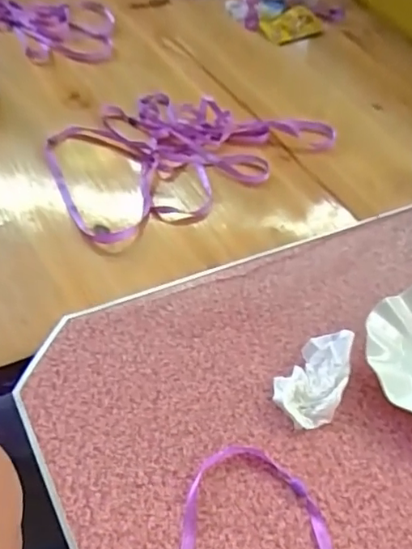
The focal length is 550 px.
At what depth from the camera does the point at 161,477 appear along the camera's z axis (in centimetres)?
43.0

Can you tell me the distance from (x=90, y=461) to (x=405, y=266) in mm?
396

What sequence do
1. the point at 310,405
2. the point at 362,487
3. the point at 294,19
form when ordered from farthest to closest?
the point at 294,19 → the point at 310,405 → the point at 362,487

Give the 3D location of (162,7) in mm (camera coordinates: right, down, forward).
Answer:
(-72, -460, 1157)

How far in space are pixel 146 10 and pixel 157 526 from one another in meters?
1.001

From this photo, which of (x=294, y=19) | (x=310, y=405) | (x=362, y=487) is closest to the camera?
(x=362, y=487)

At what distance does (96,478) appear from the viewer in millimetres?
429

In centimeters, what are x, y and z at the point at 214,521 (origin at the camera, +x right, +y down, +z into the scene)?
(0.6, 19.4, 40.0)

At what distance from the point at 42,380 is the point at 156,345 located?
0.108 meters

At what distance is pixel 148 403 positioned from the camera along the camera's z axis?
0.484 m

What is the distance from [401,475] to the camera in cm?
42.8

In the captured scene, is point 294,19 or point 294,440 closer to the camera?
point 294,440

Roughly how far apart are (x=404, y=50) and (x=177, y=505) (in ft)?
3.088

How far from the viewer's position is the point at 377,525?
39.5cm

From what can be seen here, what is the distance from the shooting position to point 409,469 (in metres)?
0.432

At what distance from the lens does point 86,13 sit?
1.093 meters

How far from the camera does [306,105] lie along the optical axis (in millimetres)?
1044

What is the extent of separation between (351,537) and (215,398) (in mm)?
169

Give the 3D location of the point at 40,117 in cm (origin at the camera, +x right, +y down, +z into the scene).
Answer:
(-23.4, -20.7, 89.0)

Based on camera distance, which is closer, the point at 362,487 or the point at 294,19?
the point at 362,487

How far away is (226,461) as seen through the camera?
1.438ft

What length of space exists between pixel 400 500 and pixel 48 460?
29.1 centimetres
